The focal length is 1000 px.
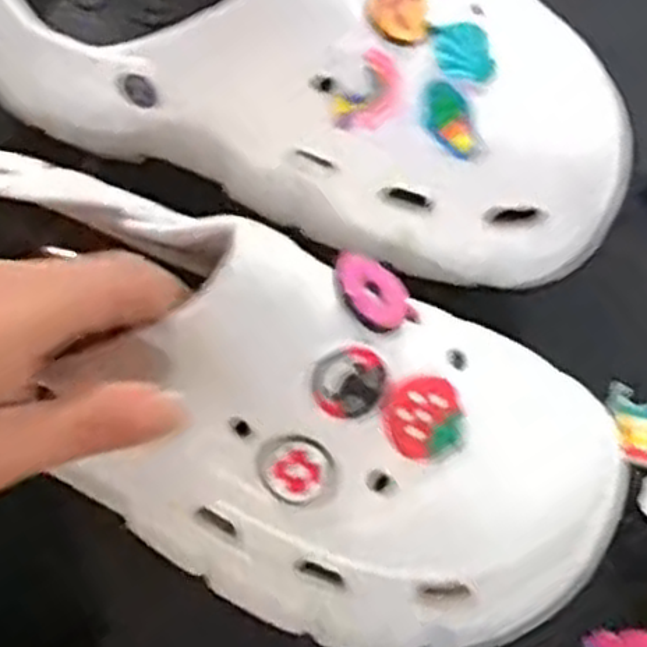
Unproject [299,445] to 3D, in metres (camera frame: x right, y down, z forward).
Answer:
(-0.008, 0.037, 0.307)

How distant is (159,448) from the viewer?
323mm

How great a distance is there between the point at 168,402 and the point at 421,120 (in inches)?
5.27

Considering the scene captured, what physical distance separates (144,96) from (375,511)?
0.552 feet

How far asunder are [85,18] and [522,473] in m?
0.240

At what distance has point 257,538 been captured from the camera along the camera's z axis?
0.324 meters

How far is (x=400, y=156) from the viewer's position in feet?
1.165

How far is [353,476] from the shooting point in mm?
308

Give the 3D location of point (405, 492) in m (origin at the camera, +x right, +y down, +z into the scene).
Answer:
(0.025, 0.052, 0.309)

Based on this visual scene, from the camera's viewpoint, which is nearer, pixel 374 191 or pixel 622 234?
pixel 374 191

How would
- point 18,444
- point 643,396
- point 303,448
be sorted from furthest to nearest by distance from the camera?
point 643,396, point 303,448, point 18,444

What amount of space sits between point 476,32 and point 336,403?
146mm

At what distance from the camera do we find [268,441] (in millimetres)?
310

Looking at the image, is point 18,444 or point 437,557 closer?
point 18,444

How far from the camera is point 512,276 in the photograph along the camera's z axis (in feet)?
1.276

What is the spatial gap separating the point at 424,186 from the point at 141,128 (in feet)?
0.359

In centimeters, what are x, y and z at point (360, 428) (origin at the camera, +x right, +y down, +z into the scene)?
(1.1, 3.2, 30.3)

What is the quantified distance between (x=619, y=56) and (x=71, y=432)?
0.300m

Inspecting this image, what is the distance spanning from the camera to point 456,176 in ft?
1.166

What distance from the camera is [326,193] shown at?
371 mm

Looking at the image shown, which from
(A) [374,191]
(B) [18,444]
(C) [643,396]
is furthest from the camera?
(C) [643,396]

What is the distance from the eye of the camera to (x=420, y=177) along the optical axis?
359mm

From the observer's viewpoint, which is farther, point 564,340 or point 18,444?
point 564,340
